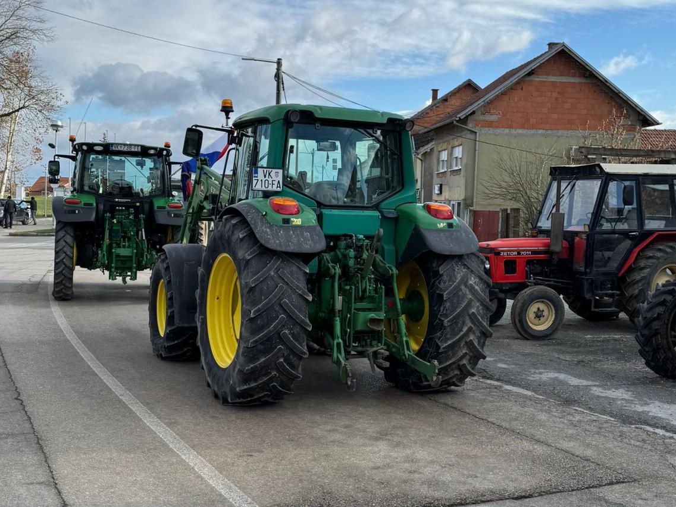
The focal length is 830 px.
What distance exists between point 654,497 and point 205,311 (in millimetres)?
4055

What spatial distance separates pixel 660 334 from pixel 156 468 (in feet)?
17.9

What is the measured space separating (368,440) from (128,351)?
432cm

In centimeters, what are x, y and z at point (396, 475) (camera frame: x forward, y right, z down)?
(498, 35, 132)

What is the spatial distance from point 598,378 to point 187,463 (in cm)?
484

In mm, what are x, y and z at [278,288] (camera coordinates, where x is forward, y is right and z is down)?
(6274, -444, 261)

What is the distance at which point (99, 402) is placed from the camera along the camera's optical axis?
6.69 m

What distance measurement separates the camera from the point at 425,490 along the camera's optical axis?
4.71 meters

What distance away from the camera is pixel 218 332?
7.29 m

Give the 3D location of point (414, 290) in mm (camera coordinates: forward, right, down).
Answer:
(7423, 681, 326)

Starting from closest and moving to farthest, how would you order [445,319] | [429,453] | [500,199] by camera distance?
[429,453]
[445,319]
[500,199]

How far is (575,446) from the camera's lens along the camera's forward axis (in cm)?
569

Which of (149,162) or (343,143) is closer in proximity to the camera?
(343,143)

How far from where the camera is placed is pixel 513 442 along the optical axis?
18.8 ft

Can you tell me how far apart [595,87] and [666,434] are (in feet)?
107

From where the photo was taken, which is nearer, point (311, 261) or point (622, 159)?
point (311, 261)

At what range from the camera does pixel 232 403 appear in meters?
6.53

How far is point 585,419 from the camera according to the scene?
6528mm

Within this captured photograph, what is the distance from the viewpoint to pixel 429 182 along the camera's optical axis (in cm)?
4283

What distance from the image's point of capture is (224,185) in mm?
8786

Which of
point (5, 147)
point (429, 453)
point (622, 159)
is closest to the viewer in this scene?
point (429, 453)

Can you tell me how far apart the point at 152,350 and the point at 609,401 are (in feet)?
15.9

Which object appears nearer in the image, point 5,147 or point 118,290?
point 118,290
